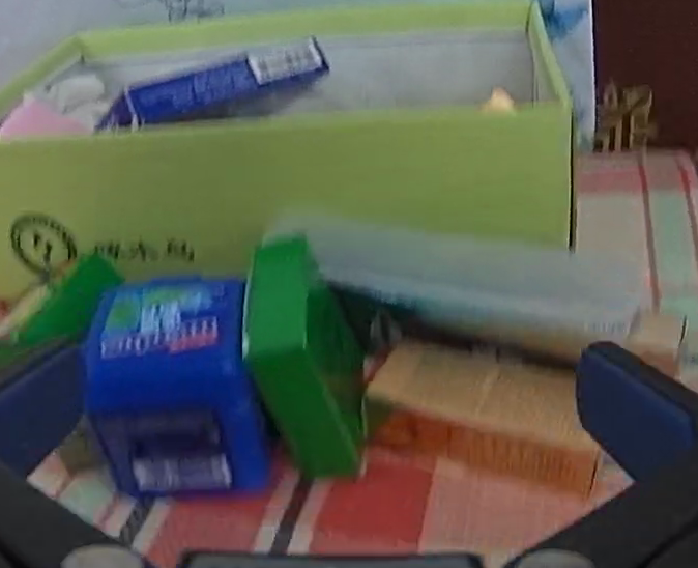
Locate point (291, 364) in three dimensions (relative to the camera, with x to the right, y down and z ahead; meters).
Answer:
(-0.017, 0.024, 0.225)

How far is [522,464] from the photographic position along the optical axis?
0.240 meters

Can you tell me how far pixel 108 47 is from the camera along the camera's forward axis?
1.443 feet

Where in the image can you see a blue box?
(176, 382)

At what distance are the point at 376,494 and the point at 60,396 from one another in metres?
0.149

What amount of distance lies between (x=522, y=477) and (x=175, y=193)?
0.175m

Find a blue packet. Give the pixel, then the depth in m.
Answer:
(221, 87), 0.332 m

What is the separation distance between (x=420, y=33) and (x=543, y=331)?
0.221 meters

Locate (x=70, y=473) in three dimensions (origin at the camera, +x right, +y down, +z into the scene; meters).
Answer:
(-0.099, 0.071, 0.262)

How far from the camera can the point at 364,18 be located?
40.7cm

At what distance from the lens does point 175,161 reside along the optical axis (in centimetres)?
30.1

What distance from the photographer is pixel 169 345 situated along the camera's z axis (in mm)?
229

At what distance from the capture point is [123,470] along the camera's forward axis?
0.239m

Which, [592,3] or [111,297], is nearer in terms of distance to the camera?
[111,297]

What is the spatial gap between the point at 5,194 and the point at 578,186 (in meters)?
0.285

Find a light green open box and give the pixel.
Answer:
(263,180)

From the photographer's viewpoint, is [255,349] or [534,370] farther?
[534,370]

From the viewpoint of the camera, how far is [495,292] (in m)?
0.253

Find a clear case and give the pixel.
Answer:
(482,289)

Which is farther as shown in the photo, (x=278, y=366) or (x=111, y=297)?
(x=111, y=297)

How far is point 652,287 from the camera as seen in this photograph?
316 mm
